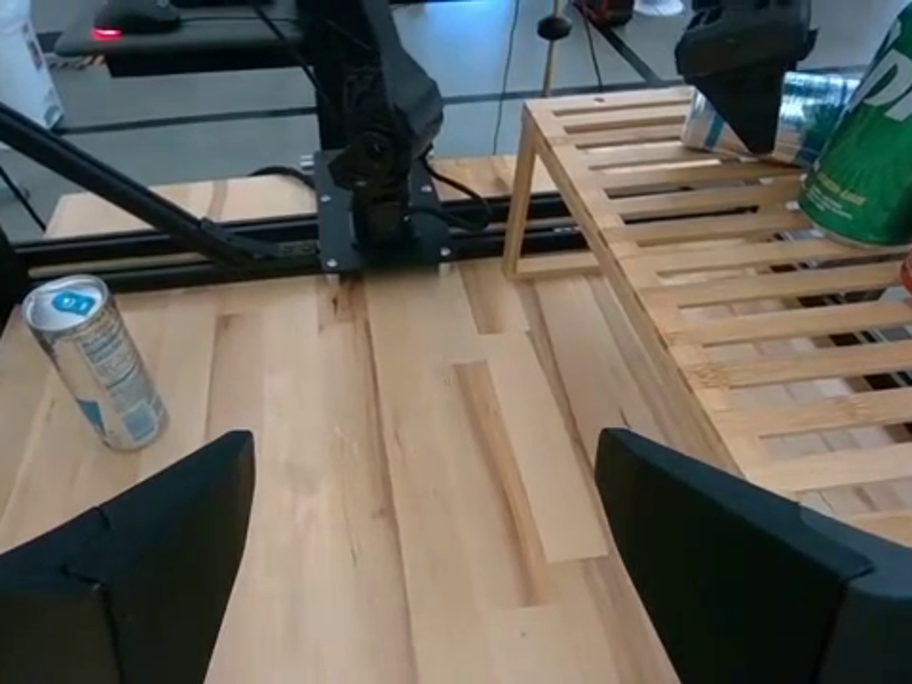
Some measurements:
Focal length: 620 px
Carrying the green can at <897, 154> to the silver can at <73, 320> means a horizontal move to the left in the frame.
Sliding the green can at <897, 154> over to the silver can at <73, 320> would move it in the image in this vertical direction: down.
